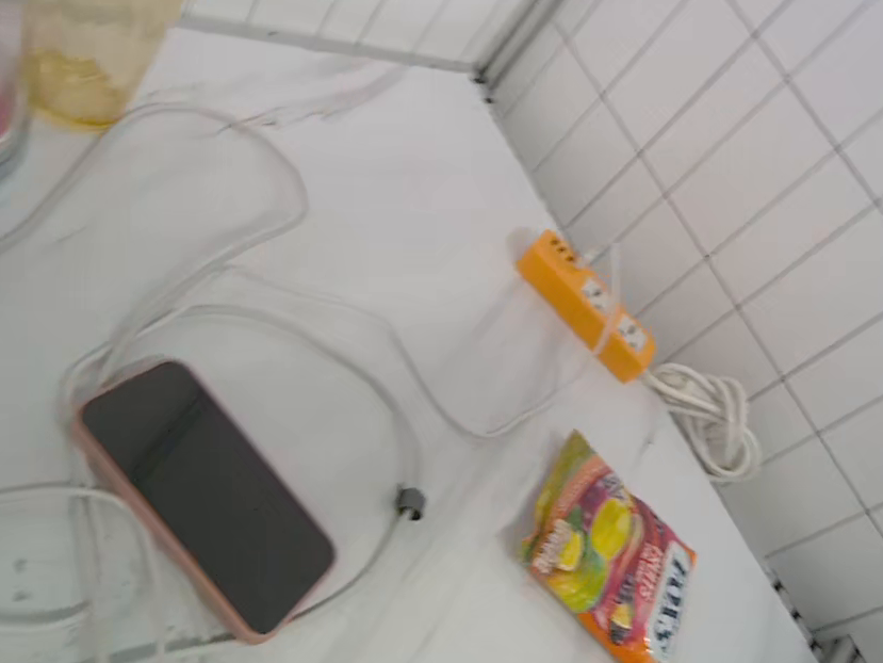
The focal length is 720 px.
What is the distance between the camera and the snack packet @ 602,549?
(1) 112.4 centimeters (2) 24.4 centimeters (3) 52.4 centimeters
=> (3) 52.4 centimeters
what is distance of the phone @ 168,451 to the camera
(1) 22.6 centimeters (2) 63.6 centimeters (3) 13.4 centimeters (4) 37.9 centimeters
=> (4) 37.9 centimeters
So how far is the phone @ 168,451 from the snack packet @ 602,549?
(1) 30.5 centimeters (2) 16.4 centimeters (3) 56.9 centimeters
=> (1) 30.5 centimeters
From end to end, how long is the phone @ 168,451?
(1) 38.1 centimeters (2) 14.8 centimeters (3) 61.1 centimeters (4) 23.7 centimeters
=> (2) 14.8 centimeters
